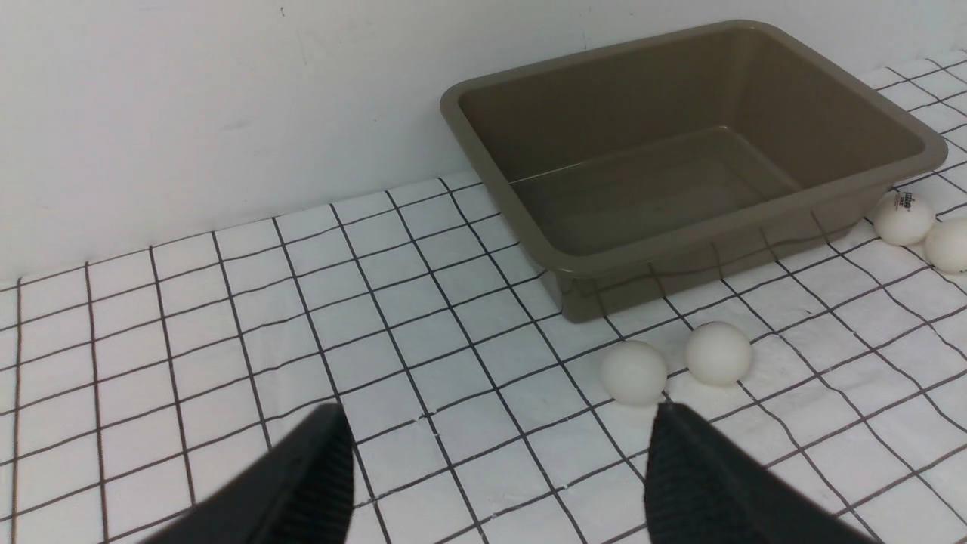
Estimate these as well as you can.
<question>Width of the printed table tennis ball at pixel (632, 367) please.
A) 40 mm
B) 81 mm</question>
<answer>A</answer>
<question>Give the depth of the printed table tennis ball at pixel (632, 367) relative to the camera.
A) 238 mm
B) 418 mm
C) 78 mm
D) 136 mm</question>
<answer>B</answer>
